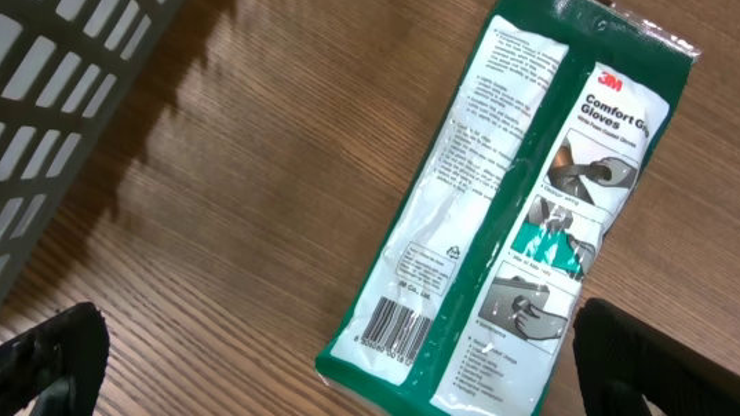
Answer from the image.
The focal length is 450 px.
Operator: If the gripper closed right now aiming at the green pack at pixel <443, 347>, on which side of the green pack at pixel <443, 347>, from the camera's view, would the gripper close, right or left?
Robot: left
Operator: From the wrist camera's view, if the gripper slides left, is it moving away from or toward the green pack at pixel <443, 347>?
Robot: away from
